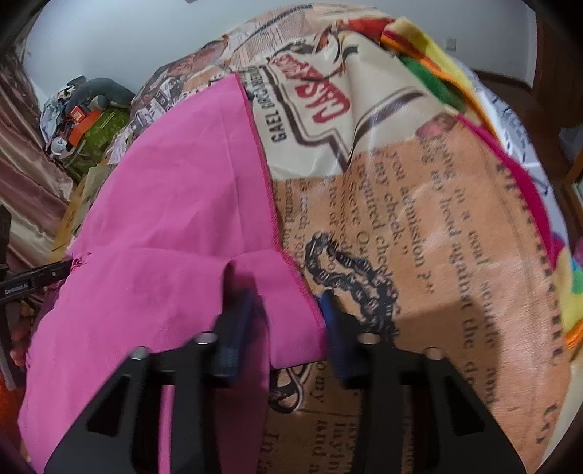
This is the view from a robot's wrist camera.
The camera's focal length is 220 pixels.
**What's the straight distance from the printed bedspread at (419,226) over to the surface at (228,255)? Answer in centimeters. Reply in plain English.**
Around 11.5 cm.

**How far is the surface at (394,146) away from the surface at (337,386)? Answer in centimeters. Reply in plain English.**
roughly 14.0 cm

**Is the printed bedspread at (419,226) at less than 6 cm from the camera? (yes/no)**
No.

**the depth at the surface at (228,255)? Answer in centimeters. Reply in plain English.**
Roughly 13.8 cm from the viewpoint.

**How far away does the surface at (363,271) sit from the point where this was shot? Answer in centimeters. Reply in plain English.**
I'd estimate 12.7 cm.

